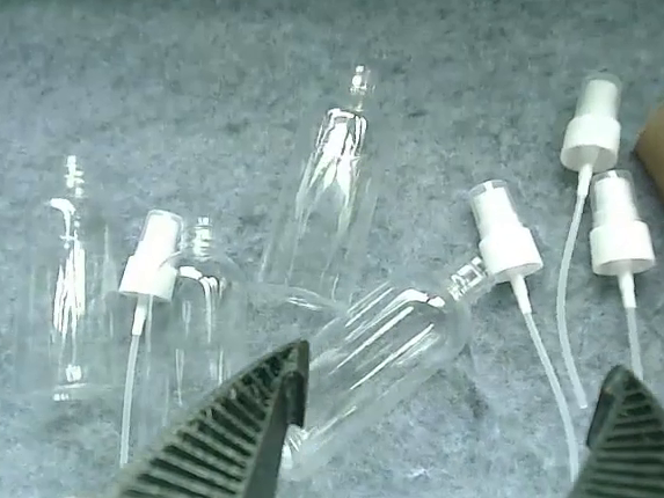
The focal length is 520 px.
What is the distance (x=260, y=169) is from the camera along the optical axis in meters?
0.27

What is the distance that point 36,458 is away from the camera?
245 mm

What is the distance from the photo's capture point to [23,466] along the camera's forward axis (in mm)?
245

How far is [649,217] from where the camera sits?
0.23m

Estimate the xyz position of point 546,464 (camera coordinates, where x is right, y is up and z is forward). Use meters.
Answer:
(0.085, -0.086, 0.203)

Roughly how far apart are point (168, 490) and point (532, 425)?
0.560 ft

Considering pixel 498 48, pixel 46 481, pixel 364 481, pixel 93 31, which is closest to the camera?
pixel 364 481

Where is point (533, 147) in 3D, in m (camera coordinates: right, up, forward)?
(0.096, 0.048, 0.247)

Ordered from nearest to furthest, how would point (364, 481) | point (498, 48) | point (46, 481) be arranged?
point (364, 481) < point (46, 481) < point (498, 48)

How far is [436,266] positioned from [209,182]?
0.408 ft

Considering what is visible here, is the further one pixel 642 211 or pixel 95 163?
pixel 95 163

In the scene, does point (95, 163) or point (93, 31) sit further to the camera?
point (93, 31)

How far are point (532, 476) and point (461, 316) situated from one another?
0.07 m

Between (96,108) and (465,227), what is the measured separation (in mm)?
215

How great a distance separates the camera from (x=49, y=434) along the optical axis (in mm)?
247

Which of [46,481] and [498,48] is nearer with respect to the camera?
[46,481]

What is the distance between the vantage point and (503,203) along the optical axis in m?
0.22

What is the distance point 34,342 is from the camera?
26.4cm

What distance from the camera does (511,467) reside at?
20.5 centimetres

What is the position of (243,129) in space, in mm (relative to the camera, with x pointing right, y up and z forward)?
(-46, 63, 280)

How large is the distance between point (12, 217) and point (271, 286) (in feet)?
0.50

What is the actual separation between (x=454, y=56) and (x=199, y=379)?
205mm

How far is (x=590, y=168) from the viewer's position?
0.22m
